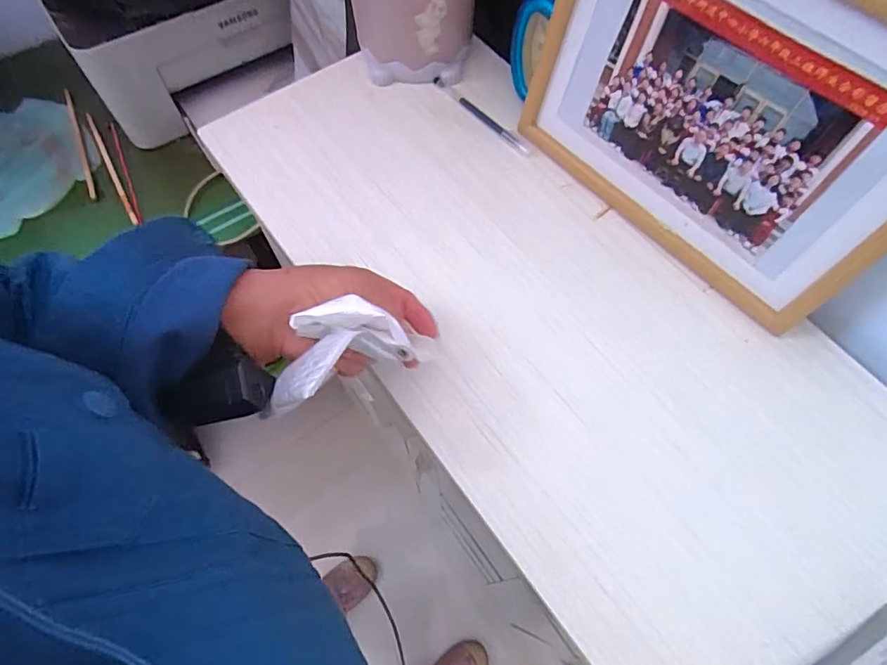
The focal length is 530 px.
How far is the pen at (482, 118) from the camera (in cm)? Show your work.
Opposite edges: (433, 79), (530, 154)
Real size across the view ≈ 12.9 cm
Size in pixels = √((530 - 433)² + (154 - 79)²) = 123 px
Depth = focal length · real size / size in pixels = 530 · 12.9 / 123 = 55.6 cm
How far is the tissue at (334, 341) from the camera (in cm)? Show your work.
Opposite edges: (268, 404), (431, 338)
Real size across the view ≈ 11.3 cm
Size in pixels = √((431 - 268)² + (404 - 338)²) = 176 px
Depth = focal length · real size / size in pixels = 530 · 11.3 / 176 = 34.0 cm
